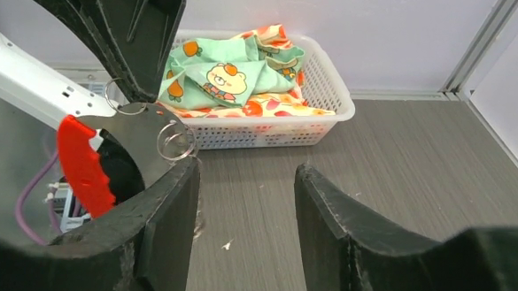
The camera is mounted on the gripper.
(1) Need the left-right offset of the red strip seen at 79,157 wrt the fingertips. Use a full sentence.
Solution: The horizontal offset in the image from the tool tip to the red strip seen at 79,157 is 103 millimeters left.
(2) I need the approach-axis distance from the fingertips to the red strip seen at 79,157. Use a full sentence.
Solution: Measured along the approach axis, the fingertips are short of the red strip seen at 79,157 by 52 millimeters.
